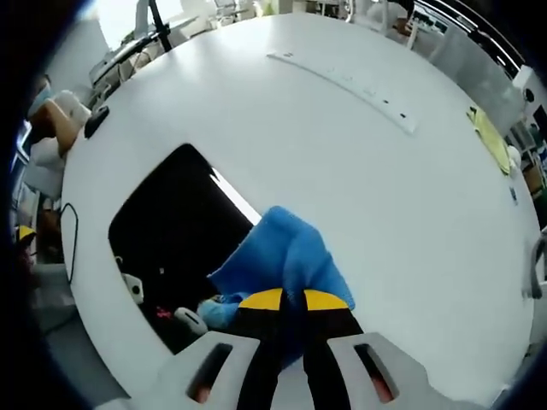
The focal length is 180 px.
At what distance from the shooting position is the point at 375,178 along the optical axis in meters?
0.16

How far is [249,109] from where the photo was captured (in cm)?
19.6

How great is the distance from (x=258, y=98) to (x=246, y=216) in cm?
16.1

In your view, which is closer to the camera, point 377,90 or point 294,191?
point 294,191

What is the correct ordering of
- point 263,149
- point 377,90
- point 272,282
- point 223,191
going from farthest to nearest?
point 377,90 → point 263,149 → point 223,191 → point 272,282

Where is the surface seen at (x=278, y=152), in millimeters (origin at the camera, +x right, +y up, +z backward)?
(-6, 55, -173)

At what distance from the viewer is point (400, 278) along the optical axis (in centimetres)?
13.1

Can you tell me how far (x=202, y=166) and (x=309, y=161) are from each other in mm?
105

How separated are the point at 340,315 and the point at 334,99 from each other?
0.788 feet

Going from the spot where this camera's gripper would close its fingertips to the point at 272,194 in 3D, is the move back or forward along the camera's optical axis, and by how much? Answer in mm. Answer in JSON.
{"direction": "forward", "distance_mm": 30}

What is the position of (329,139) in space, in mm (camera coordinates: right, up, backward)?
(48, 73, -179)

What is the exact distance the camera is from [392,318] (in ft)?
0.39

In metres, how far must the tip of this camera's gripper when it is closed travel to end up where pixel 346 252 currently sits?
0.05

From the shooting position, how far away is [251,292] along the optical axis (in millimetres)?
110

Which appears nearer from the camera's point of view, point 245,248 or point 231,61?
point 245,248

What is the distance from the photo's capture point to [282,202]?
15.5 cm

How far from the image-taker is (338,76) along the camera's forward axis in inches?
8.92

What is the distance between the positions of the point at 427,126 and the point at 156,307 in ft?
1.38

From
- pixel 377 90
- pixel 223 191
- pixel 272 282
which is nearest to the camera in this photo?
pixel 272 282

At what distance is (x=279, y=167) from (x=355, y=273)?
0.382ft

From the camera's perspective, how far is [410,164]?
0.17 meters

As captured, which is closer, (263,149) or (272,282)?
(272,282)

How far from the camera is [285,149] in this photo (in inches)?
6.85

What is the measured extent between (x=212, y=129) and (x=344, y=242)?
0.610ft

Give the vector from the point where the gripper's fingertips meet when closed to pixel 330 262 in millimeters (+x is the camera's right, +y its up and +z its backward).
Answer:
(21, 18, 9)

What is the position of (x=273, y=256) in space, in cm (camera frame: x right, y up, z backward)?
(-0.7, -3.1, -11.4)

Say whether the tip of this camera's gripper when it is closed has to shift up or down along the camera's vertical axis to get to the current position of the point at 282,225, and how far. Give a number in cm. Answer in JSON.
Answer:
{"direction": "up", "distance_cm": 4.3}
